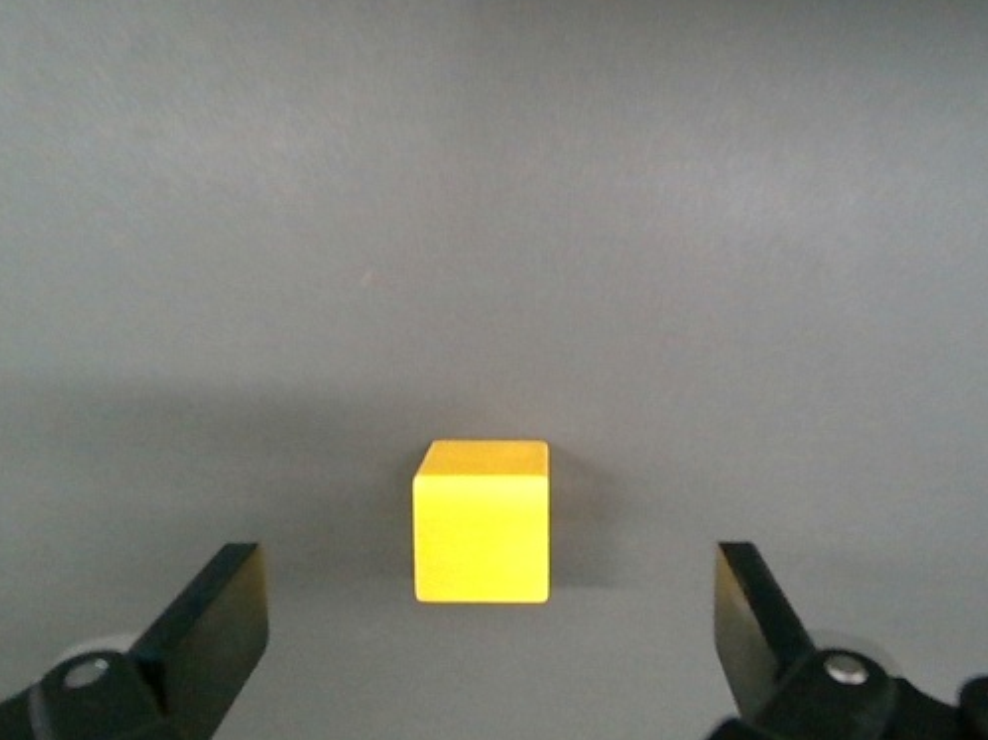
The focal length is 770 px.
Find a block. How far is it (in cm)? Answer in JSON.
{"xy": [479, 522], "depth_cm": 28.6}
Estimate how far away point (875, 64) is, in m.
0.32
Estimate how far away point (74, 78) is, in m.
0.33
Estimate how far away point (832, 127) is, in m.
0.33
